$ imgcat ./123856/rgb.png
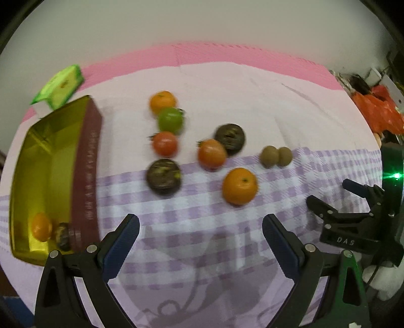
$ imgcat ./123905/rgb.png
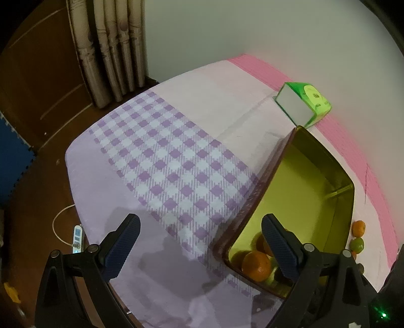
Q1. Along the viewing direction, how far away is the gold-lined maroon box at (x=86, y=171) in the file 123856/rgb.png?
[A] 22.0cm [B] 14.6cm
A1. B

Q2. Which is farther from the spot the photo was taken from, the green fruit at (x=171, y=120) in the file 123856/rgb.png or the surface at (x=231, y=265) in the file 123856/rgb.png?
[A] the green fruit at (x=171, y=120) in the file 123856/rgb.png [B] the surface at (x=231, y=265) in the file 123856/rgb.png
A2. A

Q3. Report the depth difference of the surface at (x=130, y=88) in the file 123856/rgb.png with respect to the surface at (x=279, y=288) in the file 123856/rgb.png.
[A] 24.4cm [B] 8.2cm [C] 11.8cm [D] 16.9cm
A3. C

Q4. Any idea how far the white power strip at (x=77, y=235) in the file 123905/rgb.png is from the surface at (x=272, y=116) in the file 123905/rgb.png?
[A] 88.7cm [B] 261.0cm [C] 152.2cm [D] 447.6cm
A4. A

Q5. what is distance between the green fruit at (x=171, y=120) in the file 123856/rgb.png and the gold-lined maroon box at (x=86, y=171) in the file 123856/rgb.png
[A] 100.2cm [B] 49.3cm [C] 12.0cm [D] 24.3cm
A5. C

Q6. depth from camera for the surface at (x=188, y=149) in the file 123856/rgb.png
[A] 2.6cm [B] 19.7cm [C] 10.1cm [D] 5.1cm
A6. B

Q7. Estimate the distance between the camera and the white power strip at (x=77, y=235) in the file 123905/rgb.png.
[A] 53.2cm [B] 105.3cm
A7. A

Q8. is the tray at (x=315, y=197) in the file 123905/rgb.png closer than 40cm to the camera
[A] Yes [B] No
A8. A

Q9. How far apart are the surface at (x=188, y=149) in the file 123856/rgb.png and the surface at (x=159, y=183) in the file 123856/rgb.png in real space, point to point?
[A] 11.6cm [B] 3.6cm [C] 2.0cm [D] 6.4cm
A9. D

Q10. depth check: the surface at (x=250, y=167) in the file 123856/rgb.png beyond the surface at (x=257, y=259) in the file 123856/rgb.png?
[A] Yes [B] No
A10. A

